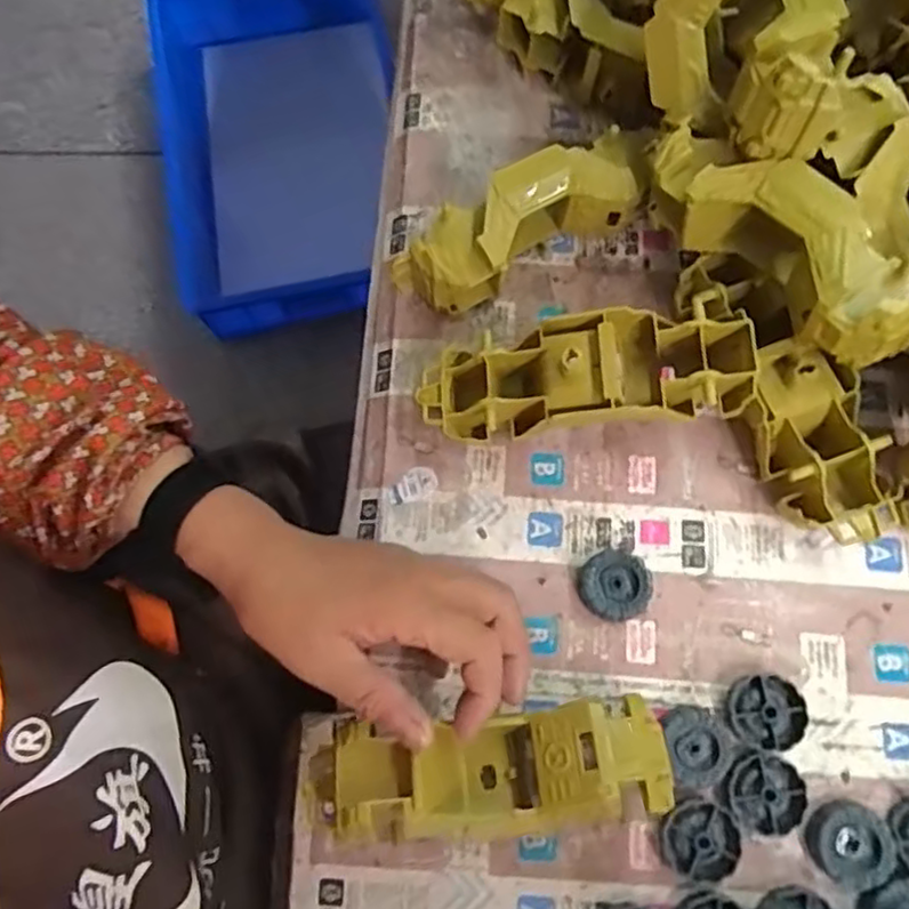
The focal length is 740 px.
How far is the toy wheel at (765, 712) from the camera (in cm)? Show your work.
Opposite edges: (722, 712), (807, 712)
Physical span ≈ 4.4 cm
Apparent span = 807 − 722 = 85 px
Distance from the camera = focal length × physical span / apparent span = 740 × 4.4 / 85 = 38.3 cm
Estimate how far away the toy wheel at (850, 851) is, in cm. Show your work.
Opposite edges: (805, 846), (894, 846)
Physical span ≈ 4.5 cm
Apparent span = 894 − 805 = 89 px
Distance from the camera = focal length × physical span / apparent span = 740 × 4.5 / 89 = 37.4 cm
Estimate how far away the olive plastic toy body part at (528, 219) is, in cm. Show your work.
Opposite edges: (393, 281), (648, 138)
Physical span ≈ 17.7 cm
Apparent span = √((648 − 393)² + (281 − 138)²) = 292 px
Distance from the camera = focal length × physical span / apparent span = 740 × 17.7 / 292 = 44.9 cm
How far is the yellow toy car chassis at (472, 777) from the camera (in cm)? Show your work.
Opposite edges: (313, 788), (670, 758)
Physical span ≈ 17.7 cm
Apparent span = √((670 − 313)² + (788 − 758)²) = 358 px
Distance from the camera = focal length × physical span / apparent span = 740 × 17.7 / 358 = 36.6 cm
